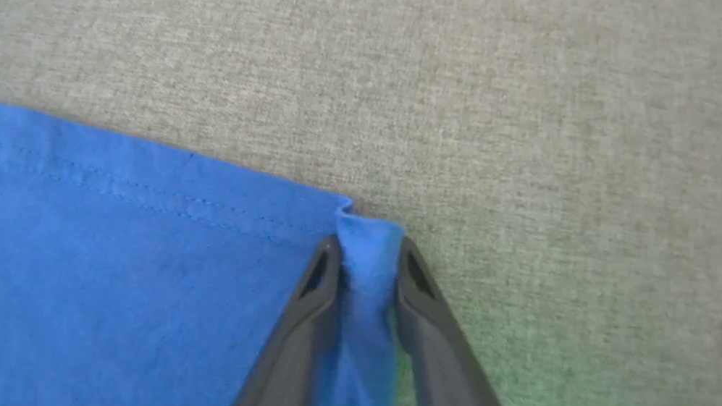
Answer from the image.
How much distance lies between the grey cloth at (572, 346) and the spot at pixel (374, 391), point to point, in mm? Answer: 56 millimetres
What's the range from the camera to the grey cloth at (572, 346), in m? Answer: 0.096 metres
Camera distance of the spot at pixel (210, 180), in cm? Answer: 10.0 centimetres
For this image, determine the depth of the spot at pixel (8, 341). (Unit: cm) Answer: 9.1 centimetres
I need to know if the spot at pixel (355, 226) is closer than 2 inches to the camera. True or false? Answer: false
